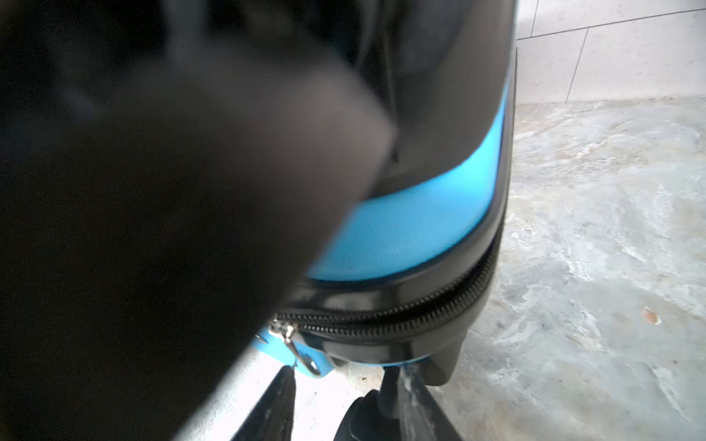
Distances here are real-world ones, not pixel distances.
The spot at pixel (562, 287) and the spot at pixel (512, 420) are 10.2 cm apart.
Comparing the spot at pixel (415, 402) and the spot at pixel (633, 391), the more distant object is the spot at pixel (633, 391).
The distance between the lens and the spot at pixel (229, 401) is 20.3 cm.
Comparing the spot at pixel (259, 412) and the spot at pixel (562, 287), the more distant object is the spot at pixel (562, 287).
The actual distance between the spot at pixel (259, 412) and the spot at pixel (555, 172) is close to 34.1 cm.
As far as I can tell, the spot at pixel (555, 172) is 26.7 cm from the camera.
